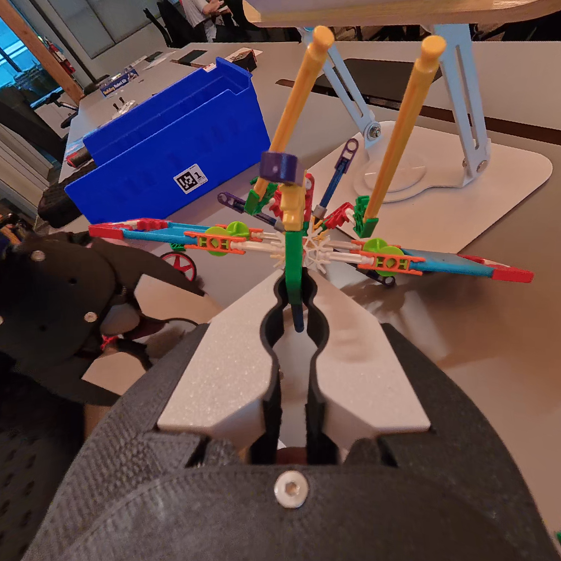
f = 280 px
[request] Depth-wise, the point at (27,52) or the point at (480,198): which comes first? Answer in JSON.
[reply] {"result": "point at (480,198)"}
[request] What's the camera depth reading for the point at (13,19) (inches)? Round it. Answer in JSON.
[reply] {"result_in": 140}
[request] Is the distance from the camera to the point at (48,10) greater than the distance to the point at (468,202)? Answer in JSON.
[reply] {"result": true}
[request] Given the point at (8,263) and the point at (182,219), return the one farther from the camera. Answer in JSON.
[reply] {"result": "point at (182,219)"}
